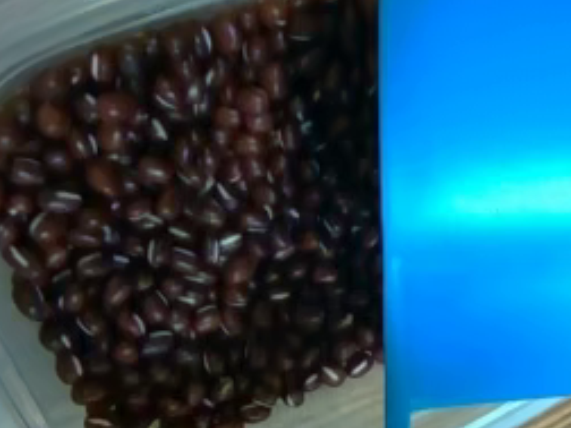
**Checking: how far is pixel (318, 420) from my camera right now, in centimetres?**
23.2

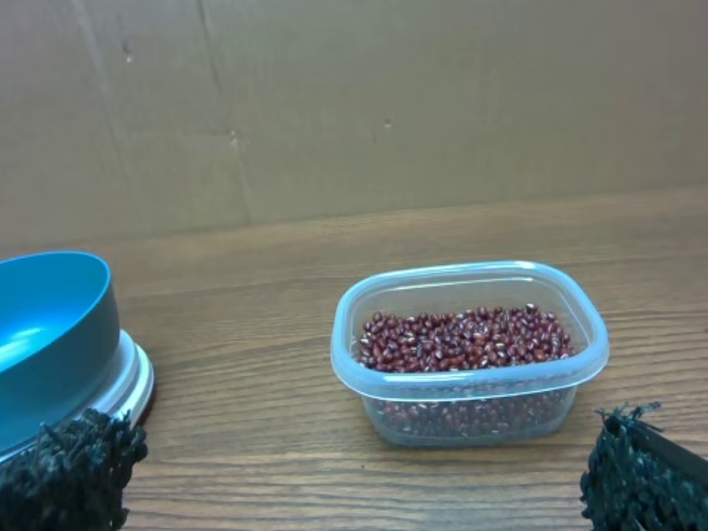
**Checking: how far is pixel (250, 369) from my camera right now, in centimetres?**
38.6

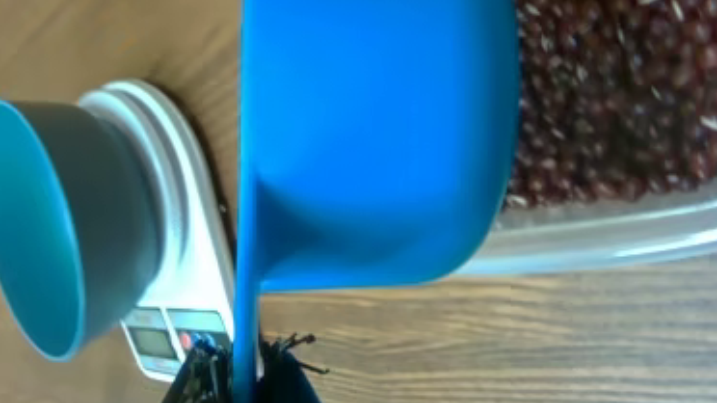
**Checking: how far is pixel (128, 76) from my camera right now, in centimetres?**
43.3

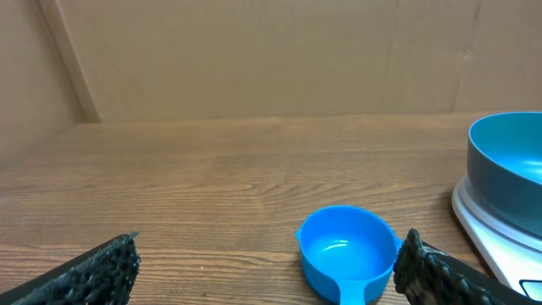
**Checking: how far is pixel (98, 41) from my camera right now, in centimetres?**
57.2

